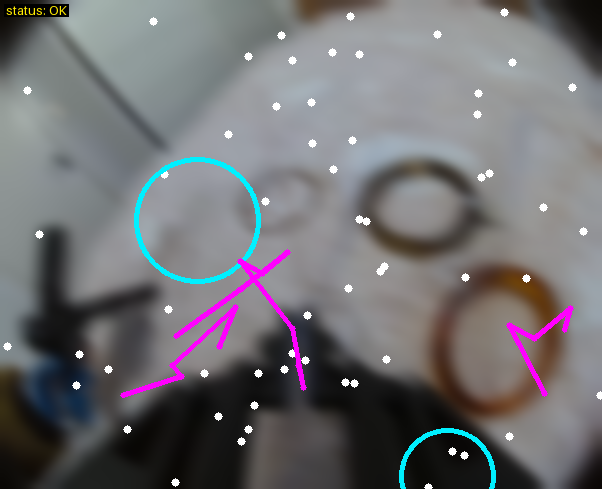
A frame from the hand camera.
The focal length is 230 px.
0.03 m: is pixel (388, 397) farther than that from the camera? yes
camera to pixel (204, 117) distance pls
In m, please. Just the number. 0.540
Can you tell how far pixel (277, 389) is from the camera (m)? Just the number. 0.065
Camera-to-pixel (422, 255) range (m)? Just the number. 0.115
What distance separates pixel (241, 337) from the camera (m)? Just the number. 0.148
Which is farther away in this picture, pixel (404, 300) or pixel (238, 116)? pixel (238, 116)
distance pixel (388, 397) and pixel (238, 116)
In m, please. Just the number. 0.461
